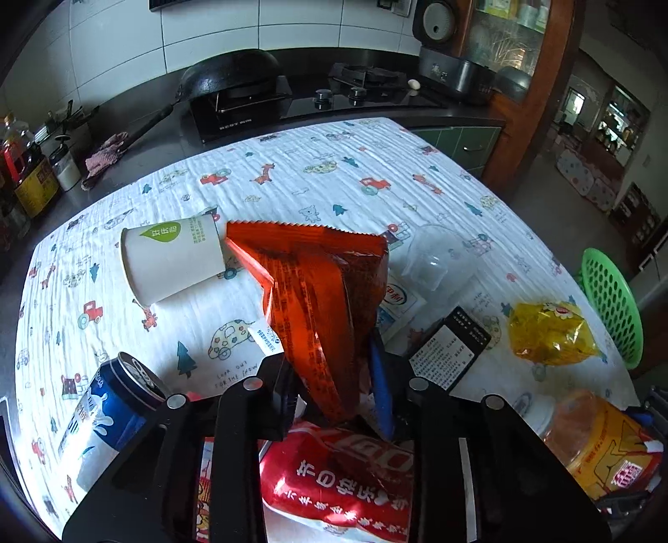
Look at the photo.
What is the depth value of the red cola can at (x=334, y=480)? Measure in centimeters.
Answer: roughly 8.5 centimeters
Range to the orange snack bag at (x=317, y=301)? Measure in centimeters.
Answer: roughly 9.0 centimeters
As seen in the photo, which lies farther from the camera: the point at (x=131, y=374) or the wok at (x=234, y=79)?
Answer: the wok at (x=234, y=79)
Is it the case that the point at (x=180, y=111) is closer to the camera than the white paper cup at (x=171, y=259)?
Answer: no
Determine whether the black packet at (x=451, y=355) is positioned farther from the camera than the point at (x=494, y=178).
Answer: no
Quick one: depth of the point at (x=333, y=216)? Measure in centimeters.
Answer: roughly 27.4 centimeters
